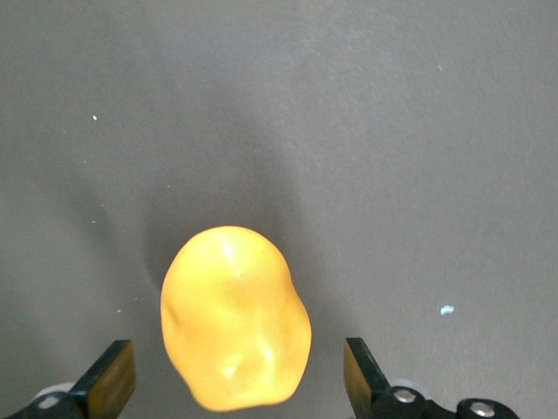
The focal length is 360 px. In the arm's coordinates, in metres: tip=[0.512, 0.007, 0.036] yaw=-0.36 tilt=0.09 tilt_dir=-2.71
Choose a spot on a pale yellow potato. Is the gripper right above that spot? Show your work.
Pale yellow potato: pixel (236, 319)
Spot straight below the gripper: (240, 362)
Offset right in the image: about 0.000 m
Offset up in the image: about 0.025 m
Image right, in the arm's axes = (cos(yaw), sin(yaw)) = (cos(-0.36), sin(-0.36)) = (0.936, -0.352)
Image up, in the arm's axes = (-sin(yaw), cos(yaw)) = (0.352, 0.936)
Move = offset right * image right + offset up * image up = 0.000 * (0.936, -0.352) + 0.025 * (0.352, 0.936) = (0.009, 0.023) m
Target = tip + move = (0.512, 0.007) + (0.009, 0.023) = (0.521, 0.030) m
Distance to move = sqrt(0.009^2 + 0.023^2) = 0.025 m
Lined up (within 0.02 m)? 0.025 >= 0.02, so no
